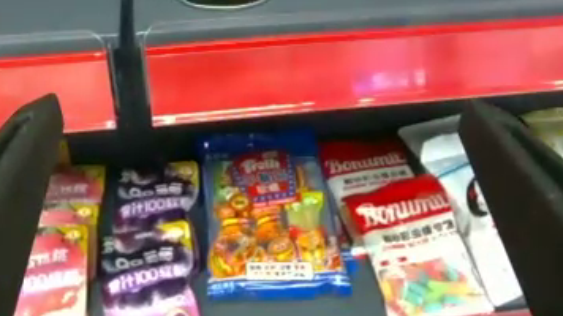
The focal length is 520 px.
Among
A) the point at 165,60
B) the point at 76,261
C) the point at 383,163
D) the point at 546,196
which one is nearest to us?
the point at 546,196

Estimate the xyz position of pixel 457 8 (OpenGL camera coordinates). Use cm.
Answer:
(8.9, 7.7, -27.1)

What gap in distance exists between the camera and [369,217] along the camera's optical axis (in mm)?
628

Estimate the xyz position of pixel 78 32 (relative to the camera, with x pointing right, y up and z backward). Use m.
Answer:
(-0.095, 0.058, -0.228)

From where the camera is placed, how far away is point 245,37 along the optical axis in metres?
0.243

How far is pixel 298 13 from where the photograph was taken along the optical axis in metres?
0.257

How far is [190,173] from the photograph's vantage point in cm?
64.9

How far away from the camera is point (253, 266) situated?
57.4 centimetres

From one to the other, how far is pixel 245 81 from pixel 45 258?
1.355 feet

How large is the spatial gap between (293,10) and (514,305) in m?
0.511

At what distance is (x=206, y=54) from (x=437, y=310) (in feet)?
1.550

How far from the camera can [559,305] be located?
0.096m

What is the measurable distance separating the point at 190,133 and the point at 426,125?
12.91 inches

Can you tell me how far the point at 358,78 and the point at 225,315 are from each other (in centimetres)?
38.2

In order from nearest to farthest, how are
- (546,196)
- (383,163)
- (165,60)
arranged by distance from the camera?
(546,196) → (165,60) → (383,163)

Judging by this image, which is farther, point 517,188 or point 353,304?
point 353,304

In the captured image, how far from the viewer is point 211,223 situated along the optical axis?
0.599 m

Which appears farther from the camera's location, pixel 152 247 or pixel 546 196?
pixel 152 247

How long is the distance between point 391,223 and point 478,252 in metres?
0.109

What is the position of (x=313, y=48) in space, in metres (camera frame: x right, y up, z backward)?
(0.015, 0.053, -0.250)

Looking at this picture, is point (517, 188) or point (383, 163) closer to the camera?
point (517, 188)

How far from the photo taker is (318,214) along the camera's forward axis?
63.0 cm

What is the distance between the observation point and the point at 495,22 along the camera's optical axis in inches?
10.75
